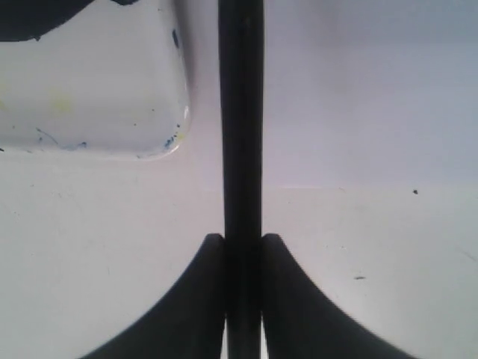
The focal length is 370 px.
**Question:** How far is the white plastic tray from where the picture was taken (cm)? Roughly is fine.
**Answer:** 17

